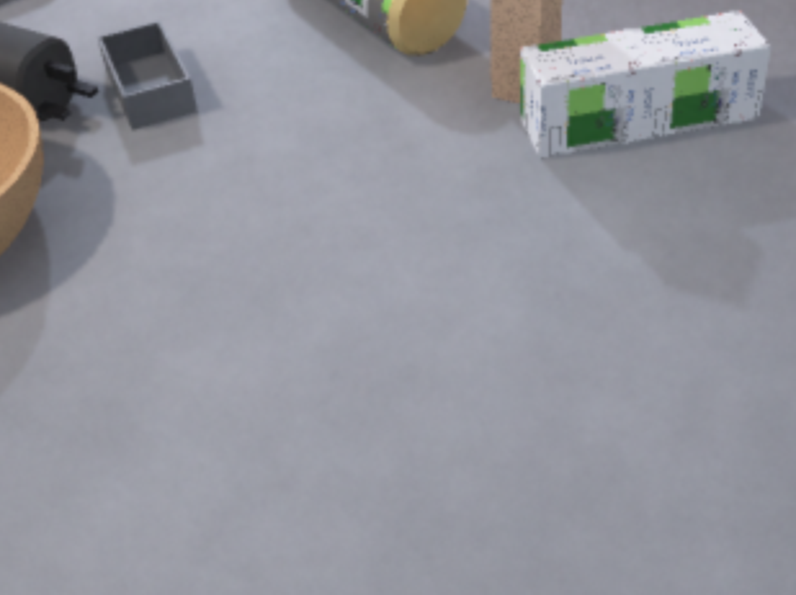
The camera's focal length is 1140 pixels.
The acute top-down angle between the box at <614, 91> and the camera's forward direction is 82°.
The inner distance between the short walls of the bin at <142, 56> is 6 cm.
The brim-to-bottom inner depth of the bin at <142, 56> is 2 cm.
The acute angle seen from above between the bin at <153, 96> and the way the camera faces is 19°.
